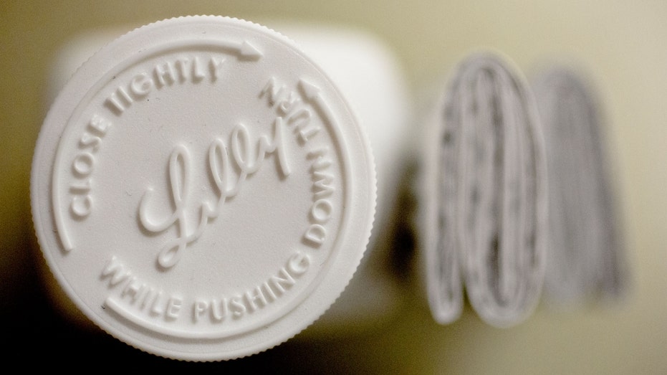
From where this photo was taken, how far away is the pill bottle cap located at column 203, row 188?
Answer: approximately 80 millimetres
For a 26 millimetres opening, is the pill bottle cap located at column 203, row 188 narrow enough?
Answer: no
